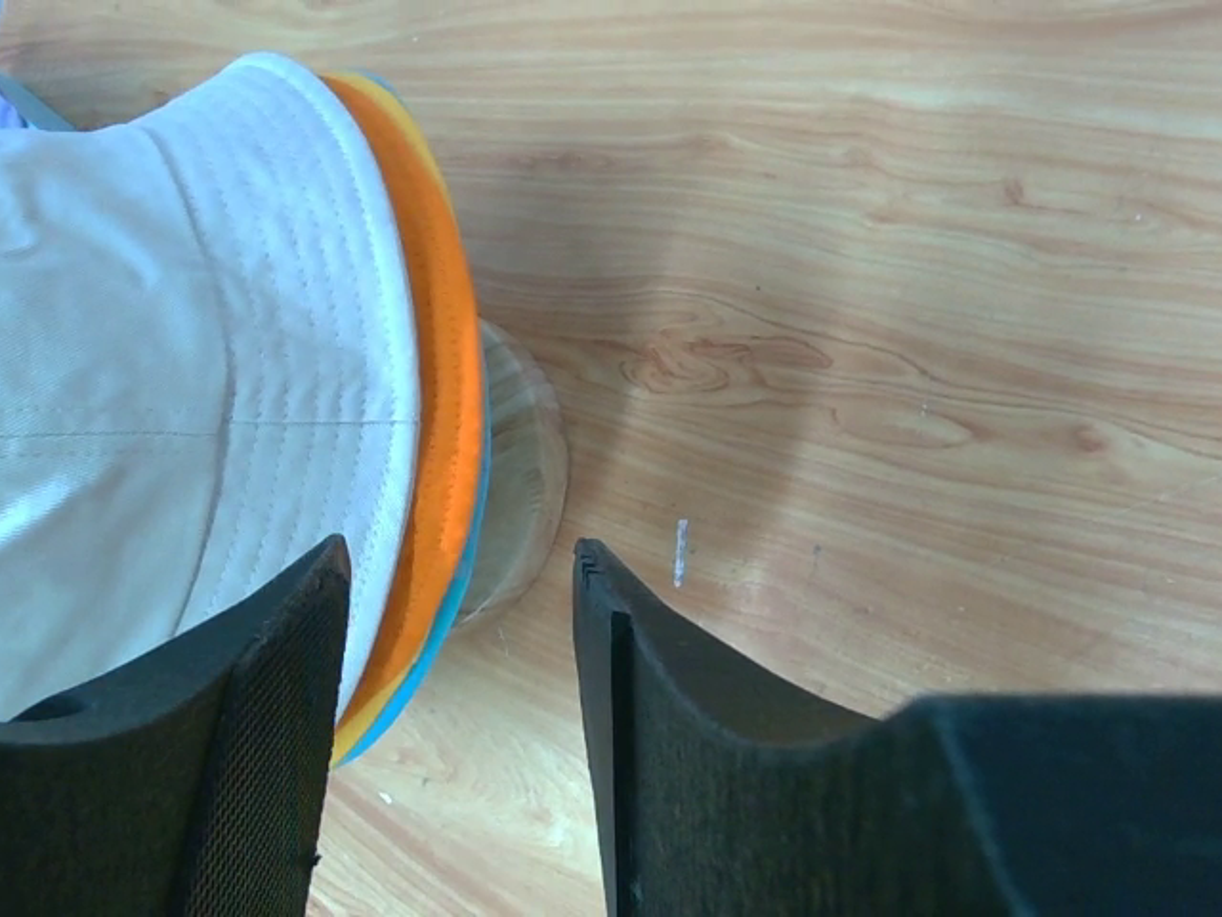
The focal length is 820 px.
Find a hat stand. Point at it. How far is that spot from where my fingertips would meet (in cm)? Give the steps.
Where the fingertips would meet: pixel (463, 561), depth: about 14.9 cm
Hat stand: pixel (524, 409), depth: about 33.6 cm
Forward = object depth - fingertip depth = 33.6 - 14.9 = 18.7 cm
Right of the fingertips: about 1.7 cm
Down from the fingertips: about -3.7 cm
Straight-line distance = sqrt(forward^2 + right^2 + down^2) = sqrt(18.7^2 + 1.7^2 + (-3.7)^2) = 19.1 cm
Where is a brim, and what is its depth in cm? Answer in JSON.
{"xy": [258, 138], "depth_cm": 21.7}
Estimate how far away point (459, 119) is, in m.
0.40
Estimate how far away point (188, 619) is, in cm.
20.6
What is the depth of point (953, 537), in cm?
26.7
